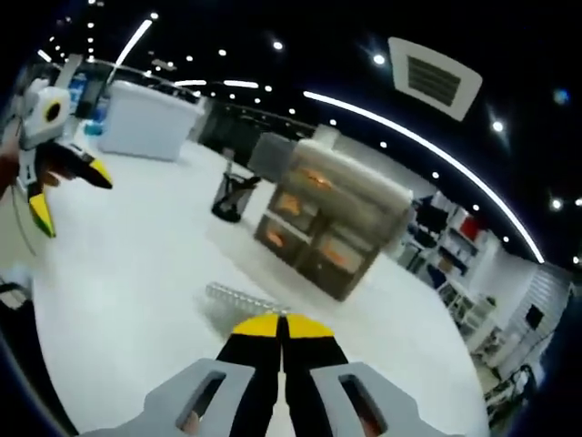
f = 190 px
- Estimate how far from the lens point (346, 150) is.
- 497.5 cm
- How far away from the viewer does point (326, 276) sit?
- 33.6 cm
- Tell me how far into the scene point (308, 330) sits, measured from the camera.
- 8.4 cm
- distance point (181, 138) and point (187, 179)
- 22.1 cm
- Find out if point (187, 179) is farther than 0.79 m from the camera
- No
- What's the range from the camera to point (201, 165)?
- 84.3 cm
